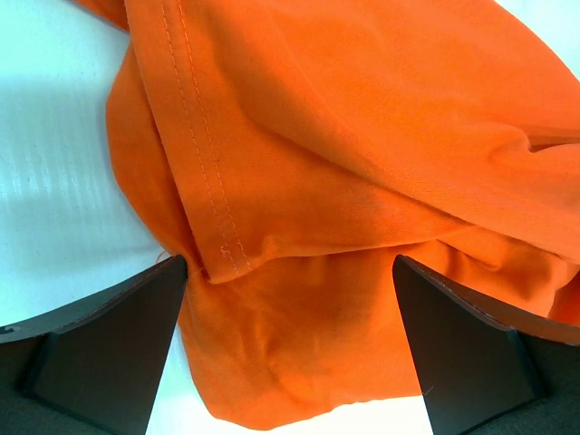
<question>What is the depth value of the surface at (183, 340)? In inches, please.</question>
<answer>approx. 6.5 in</answer>
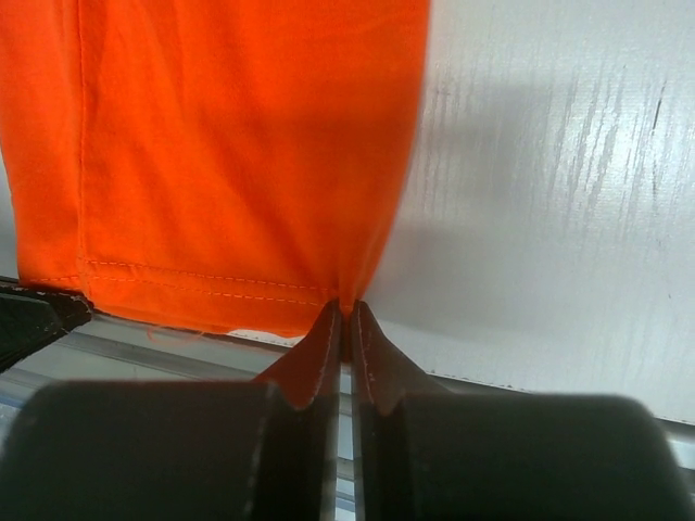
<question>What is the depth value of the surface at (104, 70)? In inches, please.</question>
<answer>approx. 6.6 in</answer>
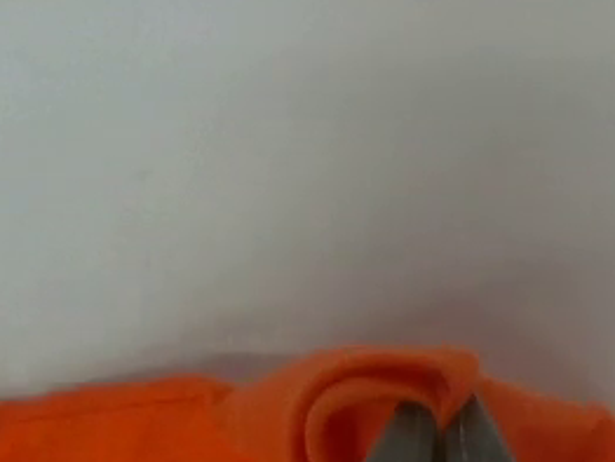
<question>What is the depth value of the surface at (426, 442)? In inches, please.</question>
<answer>approx. 4.7 in</answer>
